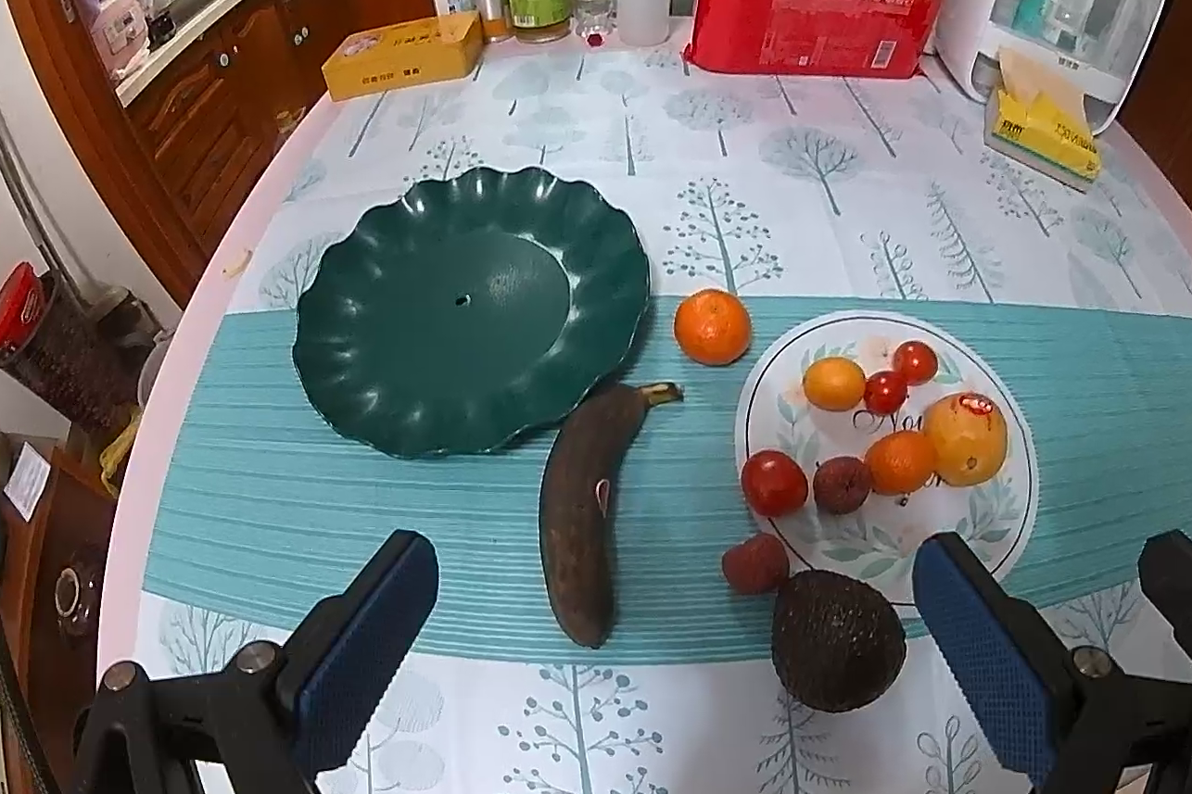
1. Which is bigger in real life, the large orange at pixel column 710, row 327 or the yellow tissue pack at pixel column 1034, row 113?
The yellow tissue pack.
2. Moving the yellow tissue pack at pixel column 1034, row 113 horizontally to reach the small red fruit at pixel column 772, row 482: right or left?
Left.
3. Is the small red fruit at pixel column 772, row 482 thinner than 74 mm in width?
Yes.
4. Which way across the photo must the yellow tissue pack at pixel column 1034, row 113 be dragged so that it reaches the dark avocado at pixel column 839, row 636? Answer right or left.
Left.
